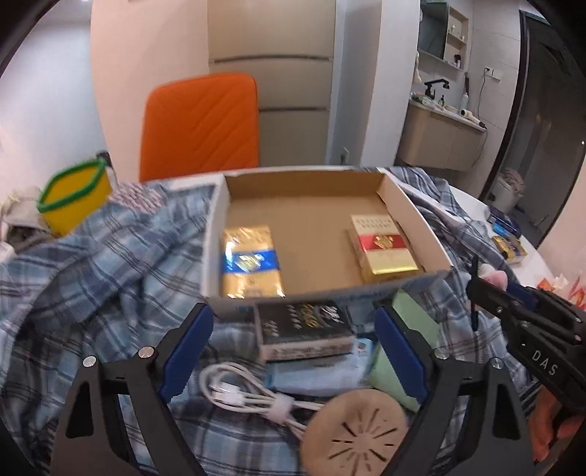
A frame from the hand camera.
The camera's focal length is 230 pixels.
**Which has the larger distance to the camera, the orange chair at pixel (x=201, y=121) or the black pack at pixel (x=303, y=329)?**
orange chair

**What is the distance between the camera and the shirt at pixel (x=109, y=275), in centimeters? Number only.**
16.9

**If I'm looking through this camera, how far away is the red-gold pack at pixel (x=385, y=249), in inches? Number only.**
8.9

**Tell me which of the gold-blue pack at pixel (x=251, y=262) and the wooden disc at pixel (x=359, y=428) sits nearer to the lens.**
wooden disc

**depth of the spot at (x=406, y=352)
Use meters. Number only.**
0.071

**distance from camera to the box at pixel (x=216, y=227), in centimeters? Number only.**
22.8

